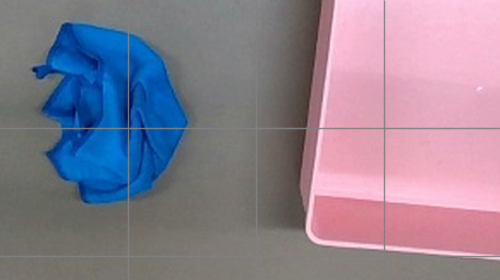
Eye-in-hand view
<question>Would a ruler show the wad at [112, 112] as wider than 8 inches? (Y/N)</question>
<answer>N</answer>
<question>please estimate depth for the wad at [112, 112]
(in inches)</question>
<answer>22.5 inches</answer>
